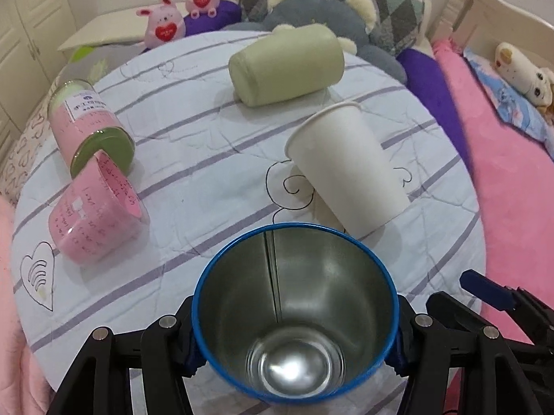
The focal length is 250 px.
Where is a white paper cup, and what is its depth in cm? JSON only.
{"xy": [333, 148], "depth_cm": 16.1}
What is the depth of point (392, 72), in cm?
61.3
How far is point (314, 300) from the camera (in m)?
0.121
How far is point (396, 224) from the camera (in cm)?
20.9
